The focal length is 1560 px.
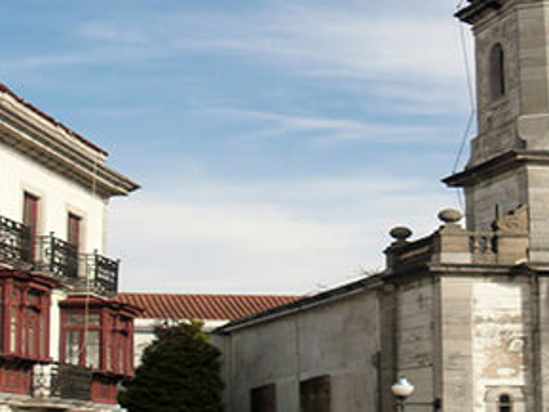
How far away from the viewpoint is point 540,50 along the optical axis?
4138 cm

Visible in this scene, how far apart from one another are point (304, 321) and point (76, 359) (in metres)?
14.4

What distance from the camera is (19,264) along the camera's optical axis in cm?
3321

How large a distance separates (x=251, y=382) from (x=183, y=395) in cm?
280

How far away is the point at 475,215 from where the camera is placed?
4377cm

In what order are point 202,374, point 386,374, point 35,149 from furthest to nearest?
point 202,374
point 386,374
point 35,149

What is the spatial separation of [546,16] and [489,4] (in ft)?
7.67

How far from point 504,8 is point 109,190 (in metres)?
11.8

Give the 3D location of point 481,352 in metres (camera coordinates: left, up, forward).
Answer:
(-5.22, -3.71, 39.40)

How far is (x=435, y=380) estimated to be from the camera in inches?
1553

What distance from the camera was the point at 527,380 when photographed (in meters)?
39.4

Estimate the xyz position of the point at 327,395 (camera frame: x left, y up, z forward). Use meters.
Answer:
(-1.62, -5.74, 47.60)

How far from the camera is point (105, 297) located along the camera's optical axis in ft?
125

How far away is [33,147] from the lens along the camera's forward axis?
35339 mm

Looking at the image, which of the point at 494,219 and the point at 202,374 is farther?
the point at 202,374

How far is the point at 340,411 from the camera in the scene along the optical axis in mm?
46316

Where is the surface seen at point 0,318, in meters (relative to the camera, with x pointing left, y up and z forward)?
(5.33, -2.19, 31.54)

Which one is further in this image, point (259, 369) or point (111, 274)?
point (259, 369)

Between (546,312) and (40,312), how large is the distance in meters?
13.1

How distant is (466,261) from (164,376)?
17043 mm

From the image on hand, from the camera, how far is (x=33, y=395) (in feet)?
111

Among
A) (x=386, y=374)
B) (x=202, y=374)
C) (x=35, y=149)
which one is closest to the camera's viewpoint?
(x=35, y=149)
